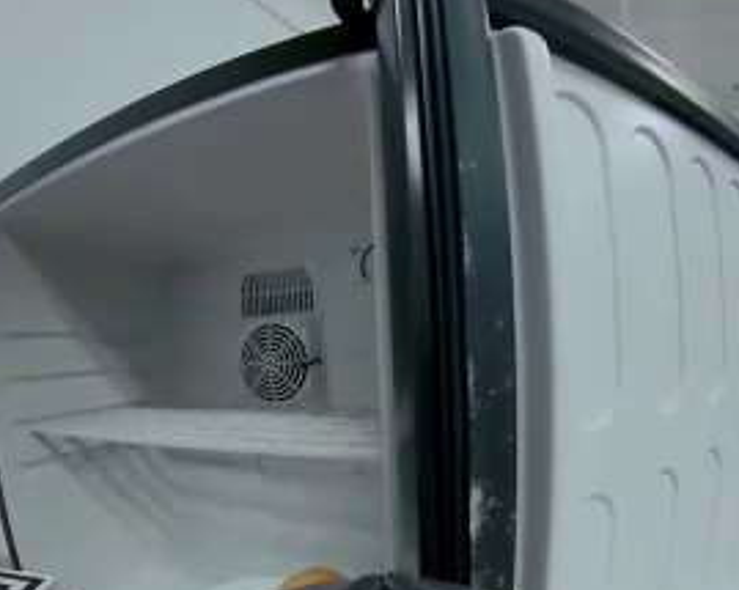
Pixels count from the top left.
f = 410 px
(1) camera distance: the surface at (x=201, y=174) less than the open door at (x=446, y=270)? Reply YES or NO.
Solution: NO
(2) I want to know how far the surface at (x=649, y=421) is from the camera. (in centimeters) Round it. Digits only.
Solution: 16
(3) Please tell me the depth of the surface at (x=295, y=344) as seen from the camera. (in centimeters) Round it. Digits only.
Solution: 39
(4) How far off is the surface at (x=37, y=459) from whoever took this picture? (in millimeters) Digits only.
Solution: 299
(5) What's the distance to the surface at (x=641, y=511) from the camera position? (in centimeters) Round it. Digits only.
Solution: 15
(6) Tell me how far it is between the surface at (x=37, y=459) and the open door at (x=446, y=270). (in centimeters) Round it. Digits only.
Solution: 40
